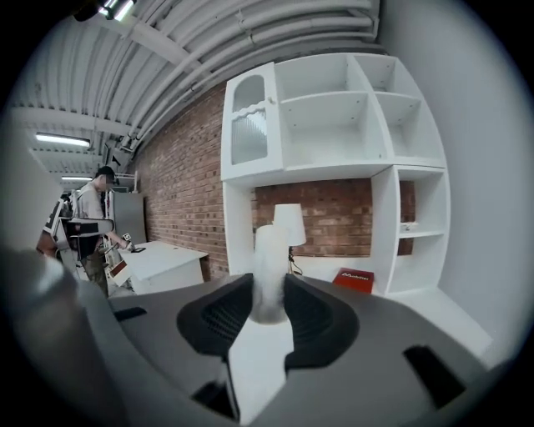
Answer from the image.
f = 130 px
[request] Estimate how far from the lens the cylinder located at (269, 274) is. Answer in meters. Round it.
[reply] Around 0.10 meters.
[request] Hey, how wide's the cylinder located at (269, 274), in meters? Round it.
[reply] Maybe 0.03 meters.
